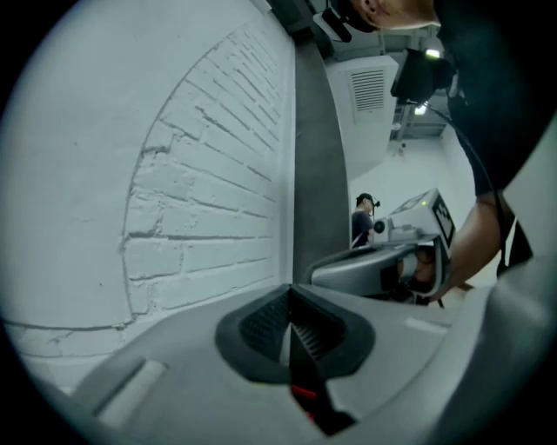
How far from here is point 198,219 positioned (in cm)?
22.0

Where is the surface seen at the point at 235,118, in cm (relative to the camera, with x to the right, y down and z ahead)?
(-12.3, -27.1, 28.5)

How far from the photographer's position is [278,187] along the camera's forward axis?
0.457m

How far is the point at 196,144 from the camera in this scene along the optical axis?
0.207 metres

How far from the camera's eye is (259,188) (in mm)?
375

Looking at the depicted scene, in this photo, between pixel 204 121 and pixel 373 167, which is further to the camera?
pixel 373 167

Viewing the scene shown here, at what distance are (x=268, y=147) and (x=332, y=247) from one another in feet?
1.311

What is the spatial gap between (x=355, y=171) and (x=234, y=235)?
340.2cm

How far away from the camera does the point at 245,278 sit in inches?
12.52

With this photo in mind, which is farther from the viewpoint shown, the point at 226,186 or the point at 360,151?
the point at 360,151

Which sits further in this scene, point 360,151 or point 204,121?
point 360,151

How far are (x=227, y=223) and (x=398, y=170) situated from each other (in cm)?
365.0

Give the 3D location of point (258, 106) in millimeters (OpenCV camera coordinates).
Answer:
(-79, -396, 366)

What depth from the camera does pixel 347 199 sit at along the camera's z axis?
0.398 meters

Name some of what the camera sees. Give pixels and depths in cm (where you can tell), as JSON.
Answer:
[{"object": "brick wall", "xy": [210, 208], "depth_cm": 24.1}, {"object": "person", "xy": [361, 217]}]

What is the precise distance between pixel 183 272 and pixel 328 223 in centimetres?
41.0

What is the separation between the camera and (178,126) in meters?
0.171

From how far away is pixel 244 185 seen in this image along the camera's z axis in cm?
32.2
